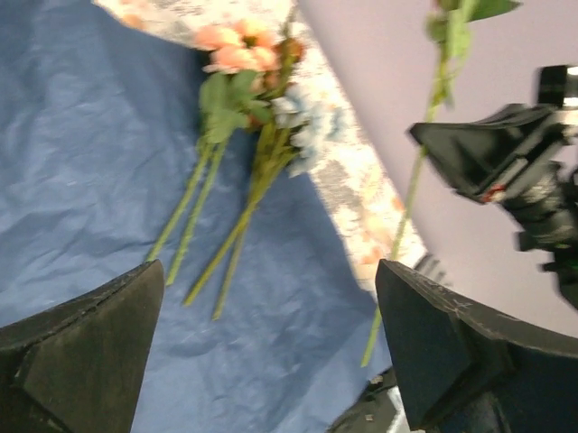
- From this vantage point, how far off is the surface at x=574, y=70?
(A) 35 centimetres
(B) 78 centimetres
- A
- Of the surface at x=396, y=88 and the surface at x=386, y=324, is the latter farther from the camera?
(A) Yes
(B) No
- B
- Need the closer of the surface at x=566, y=110 and the surface at x=210, y=159 to the camera.
(A) the surface at x=210, y=159
(B) the surface at x=566, y=110
- B
- Estimate depth: the surface at x=475, y=375.
(A) 8 centimetres
(B) 15 centimetres
(C) 28 centimetres
(D) 54 centimetres
- A
- Tell me the distance from the viewpoint to the surface at x=189, y=71.
(A) 116 centimetres
(B) 53 centimetres
- B
- How far is it from the surface at x=574, y=70 over to the surface at x=475, y=375?
(A) 39 centimetres
(B) 11 centimetres
(C) 20 centimetres
- A
